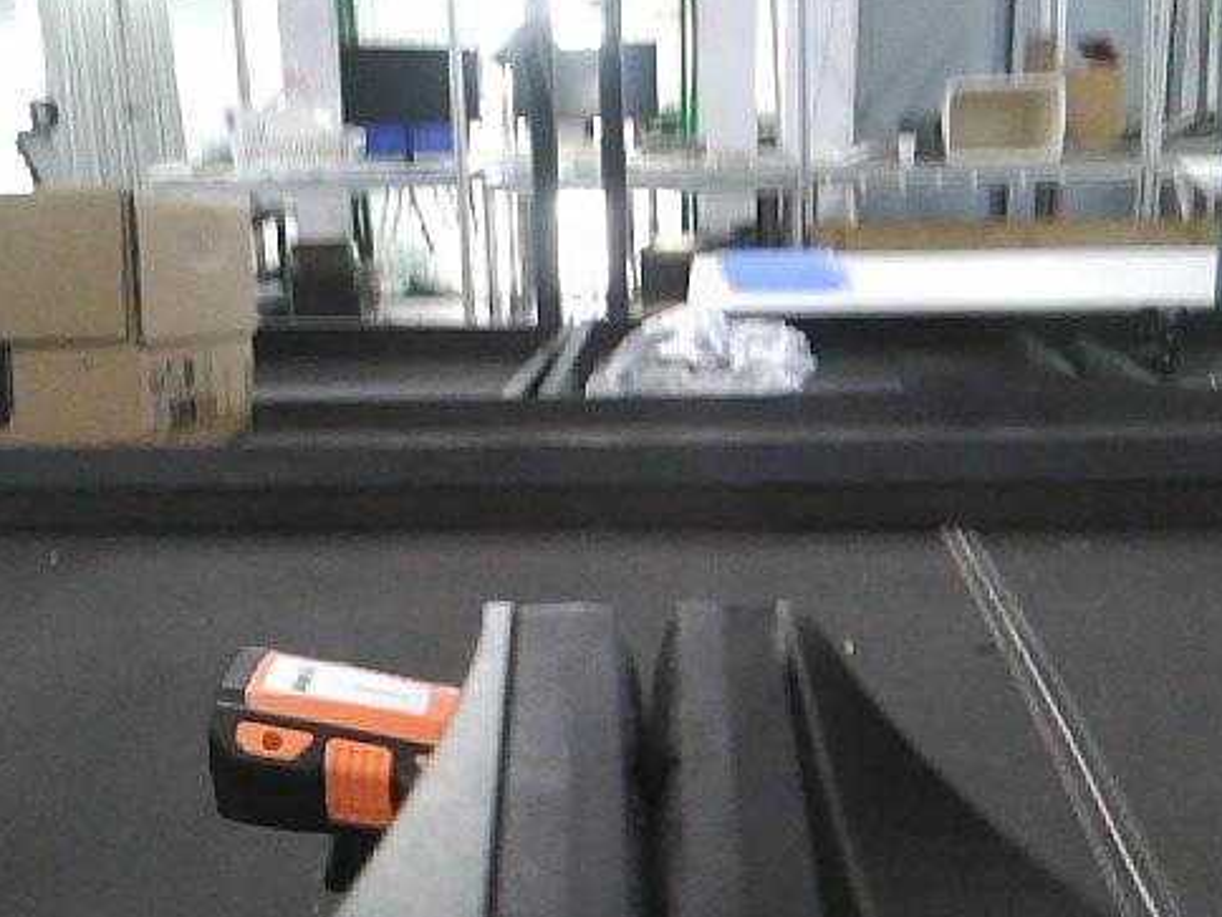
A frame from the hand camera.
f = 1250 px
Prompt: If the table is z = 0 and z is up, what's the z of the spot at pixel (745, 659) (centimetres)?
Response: Around 34.3 centimetres

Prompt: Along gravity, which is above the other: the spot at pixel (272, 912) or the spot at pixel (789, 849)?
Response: The spot at pixel (789, 849)

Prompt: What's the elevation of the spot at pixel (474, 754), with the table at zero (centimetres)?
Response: Around 34.2 centimetres

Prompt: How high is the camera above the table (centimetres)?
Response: Around 39.3 centimetres

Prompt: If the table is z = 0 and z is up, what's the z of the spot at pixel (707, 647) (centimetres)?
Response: Around 34.4 centimetres

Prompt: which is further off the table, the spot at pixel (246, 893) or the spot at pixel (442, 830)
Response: The spot at pixel (442, 830)

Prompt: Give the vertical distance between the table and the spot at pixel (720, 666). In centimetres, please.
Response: Around 34.4 centimetres

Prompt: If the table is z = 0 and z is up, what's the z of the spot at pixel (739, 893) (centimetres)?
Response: Around 34.0 centimetres

